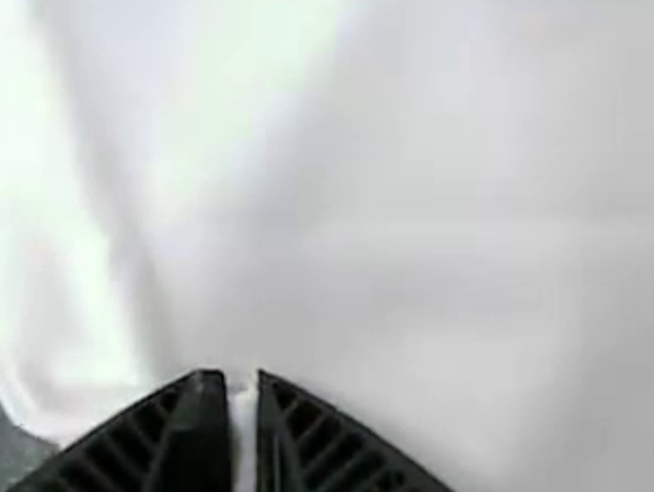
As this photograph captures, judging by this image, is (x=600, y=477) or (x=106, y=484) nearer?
(x=106, y=484)

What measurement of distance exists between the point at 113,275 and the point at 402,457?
1.66 inches

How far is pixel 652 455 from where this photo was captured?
0.130 metres

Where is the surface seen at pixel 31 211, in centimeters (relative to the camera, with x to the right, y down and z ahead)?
(-3.6, -0.4, 12.2)

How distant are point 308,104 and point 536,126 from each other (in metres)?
0.027

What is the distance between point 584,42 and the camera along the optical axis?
118mm

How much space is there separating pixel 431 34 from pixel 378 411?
48mm

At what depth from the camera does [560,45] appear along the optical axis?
0.388 ft

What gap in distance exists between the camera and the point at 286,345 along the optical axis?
4.99 inches

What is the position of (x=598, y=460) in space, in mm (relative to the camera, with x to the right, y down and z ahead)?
(34, 27, 130)

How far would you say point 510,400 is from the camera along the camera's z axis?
0.418 ft

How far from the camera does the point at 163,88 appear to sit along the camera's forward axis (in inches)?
4.66

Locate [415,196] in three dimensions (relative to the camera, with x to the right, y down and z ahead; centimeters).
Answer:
(1.1, -0.6, 12.2)

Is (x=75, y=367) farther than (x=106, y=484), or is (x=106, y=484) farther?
(x=75, y=367)

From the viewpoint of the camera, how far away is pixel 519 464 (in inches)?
5.09

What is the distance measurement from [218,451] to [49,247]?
0.033 m

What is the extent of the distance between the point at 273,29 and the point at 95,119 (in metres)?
0.024

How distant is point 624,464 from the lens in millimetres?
130

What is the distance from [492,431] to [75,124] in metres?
0.065

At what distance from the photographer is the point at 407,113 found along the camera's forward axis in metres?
0.120
